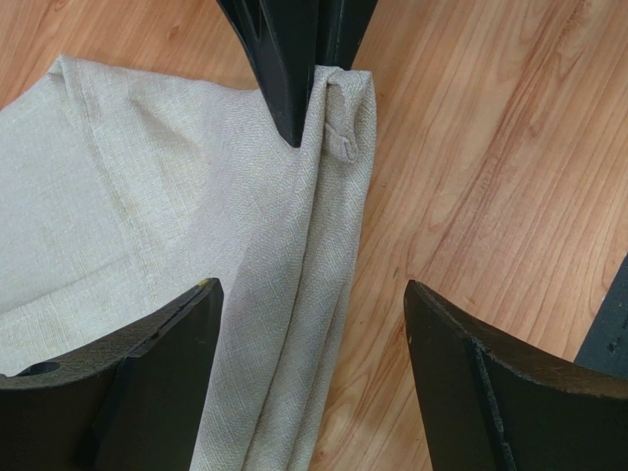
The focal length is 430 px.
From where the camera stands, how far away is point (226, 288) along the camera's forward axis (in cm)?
21.4

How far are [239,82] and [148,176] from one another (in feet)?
0.244

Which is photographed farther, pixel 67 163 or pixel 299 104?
pixel 67 163

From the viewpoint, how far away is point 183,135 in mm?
241

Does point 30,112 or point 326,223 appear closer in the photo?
point 326,223

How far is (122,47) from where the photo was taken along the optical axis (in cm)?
26.5

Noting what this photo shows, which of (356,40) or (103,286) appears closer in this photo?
(356,40)

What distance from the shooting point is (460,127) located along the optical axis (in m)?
0.199

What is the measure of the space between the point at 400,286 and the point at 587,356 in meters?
0.080

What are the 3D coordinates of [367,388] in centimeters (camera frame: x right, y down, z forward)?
(2.5, 7.0, 19.3)

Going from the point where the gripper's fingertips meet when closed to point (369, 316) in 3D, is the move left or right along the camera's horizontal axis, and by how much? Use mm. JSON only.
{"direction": "right", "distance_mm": 26}

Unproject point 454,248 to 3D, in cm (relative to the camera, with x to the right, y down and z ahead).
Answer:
(6.3, 0.6, 19.2)

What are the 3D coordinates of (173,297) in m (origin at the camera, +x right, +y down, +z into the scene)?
(-0.075, 0.033, 0.226)

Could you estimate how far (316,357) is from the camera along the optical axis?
18.3 centimetres

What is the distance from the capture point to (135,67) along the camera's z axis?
0.848ft

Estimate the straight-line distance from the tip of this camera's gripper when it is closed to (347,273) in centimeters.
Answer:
3.2

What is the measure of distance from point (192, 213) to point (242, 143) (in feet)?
0.158

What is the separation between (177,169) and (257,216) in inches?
2.52

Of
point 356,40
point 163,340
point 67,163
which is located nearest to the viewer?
point 163,340

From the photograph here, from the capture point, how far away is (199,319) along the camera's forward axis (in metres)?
0.122

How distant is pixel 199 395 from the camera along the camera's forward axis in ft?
0.404

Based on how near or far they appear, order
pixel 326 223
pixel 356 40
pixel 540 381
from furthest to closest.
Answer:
pixel 326 223, pixel 356 40, pixel 540 381

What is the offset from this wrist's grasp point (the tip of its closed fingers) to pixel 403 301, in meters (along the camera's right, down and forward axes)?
(0.038, 0.007, 0.027)

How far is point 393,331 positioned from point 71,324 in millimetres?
183

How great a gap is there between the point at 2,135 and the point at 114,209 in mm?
107

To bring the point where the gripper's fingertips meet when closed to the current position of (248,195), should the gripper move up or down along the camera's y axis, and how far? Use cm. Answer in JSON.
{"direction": "up", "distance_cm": 4.1}

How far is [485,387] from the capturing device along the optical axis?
0.266 ft
